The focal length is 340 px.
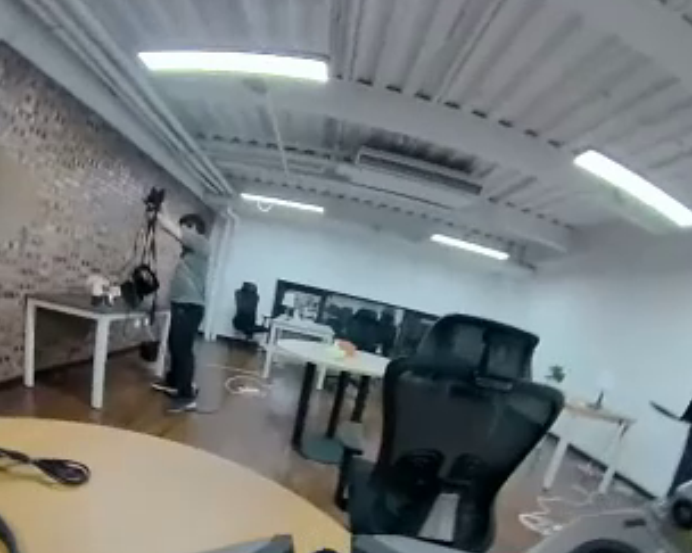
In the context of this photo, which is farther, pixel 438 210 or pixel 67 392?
pixel 438 210

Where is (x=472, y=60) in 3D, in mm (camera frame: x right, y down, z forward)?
(894, -1560, 2303)

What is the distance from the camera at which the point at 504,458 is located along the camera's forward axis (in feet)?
2.848

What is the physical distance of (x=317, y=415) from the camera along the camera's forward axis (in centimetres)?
317.3

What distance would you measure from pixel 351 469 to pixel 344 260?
431.3 cm

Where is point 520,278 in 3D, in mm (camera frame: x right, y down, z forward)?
(2855, -42, 5456)

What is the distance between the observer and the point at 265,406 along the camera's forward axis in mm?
3156

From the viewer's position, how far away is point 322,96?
2.879 metres

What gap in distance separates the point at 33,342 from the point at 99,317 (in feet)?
2.414

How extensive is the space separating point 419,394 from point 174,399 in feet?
8.325

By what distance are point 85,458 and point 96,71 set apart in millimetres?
3089

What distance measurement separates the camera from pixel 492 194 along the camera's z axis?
4.529 meters

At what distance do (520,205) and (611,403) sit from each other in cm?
276.4

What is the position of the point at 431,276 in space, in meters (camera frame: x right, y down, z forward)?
(1.325, -0.021, 5.366)

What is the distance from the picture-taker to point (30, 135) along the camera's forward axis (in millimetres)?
1913

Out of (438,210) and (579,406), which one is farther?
(438,210)

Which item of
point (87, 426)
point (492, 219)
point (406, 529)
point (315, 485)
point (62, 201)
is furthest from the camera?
point (492, 219)

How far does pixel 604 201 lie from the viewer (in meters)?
3.015

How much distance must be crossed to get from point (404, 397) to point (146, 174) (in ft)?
13.266

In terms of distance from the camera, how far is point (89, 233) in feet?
9.195

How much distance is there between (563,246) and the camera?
4700 millimetres

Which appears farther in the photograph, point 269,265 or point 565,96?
point 269,265

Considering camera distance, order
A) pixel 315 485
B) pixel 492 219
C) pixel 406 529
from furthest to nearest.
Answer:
pixel 492 219 > pixel 315 485 > pixel 406 529
